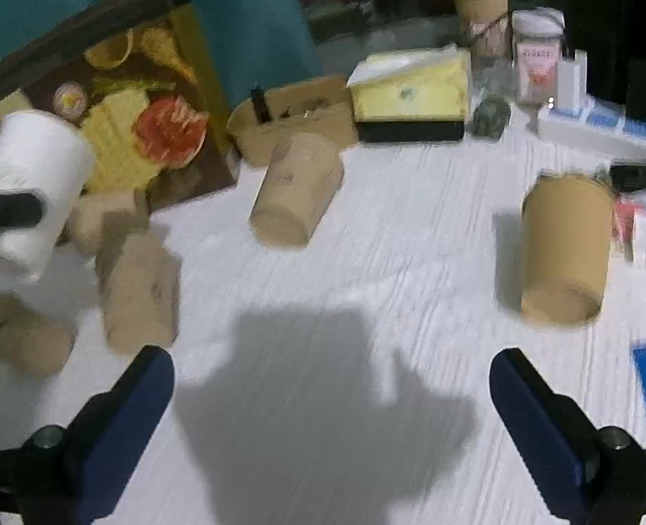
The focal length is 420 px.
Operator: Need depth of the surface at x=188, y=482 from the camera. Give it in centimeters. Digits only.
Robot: 22.6
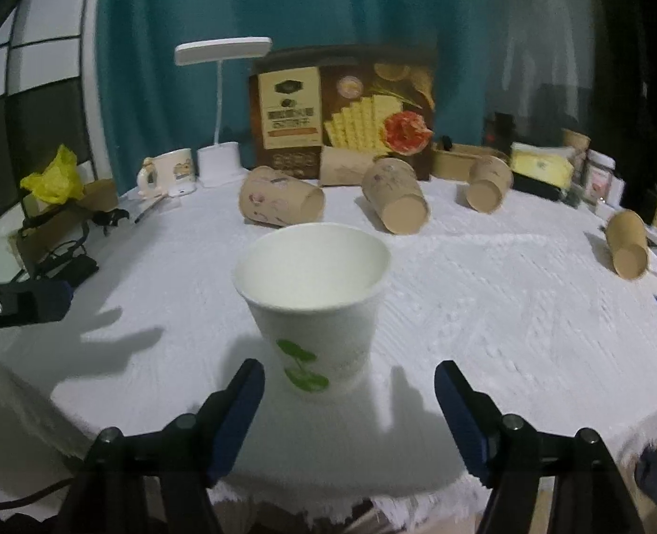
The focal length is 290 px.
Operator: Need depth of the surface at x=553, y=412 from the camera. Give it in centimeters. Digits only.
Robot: 12.1
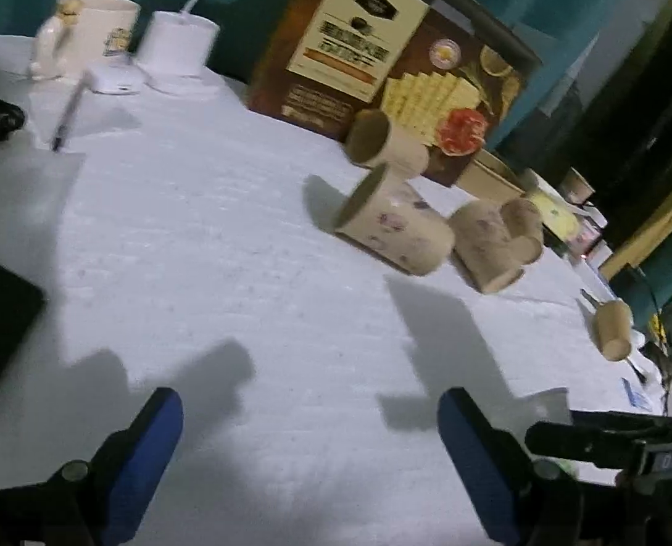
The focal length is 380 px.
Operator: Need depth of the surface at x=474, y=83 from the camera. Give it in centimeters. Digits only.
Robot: 43.7
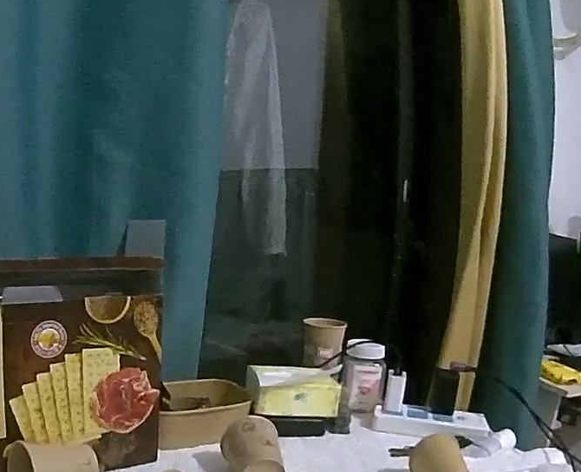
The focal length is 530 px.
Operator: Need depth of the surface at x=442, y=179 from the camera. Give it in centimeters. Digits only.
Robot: 135.5
